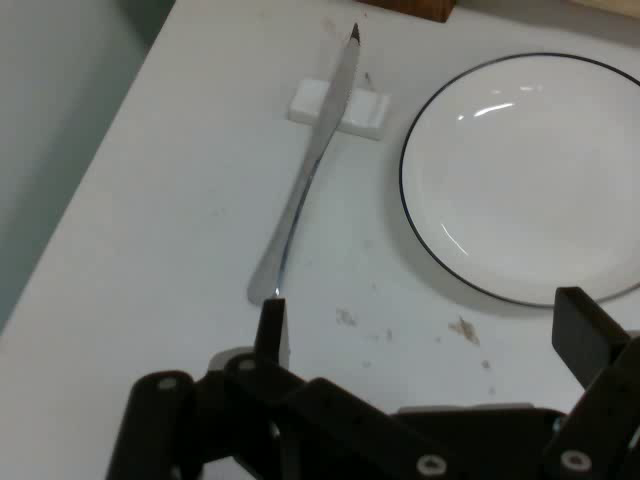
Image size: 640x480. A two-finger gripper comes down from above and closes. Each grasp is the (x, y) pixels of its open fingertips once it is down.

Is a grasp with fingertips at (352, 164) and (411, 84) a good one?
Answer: Yes

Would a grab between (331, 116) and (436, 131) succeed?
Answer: No

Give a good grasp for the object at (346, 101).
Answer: [[291, 92], [402, 110]]

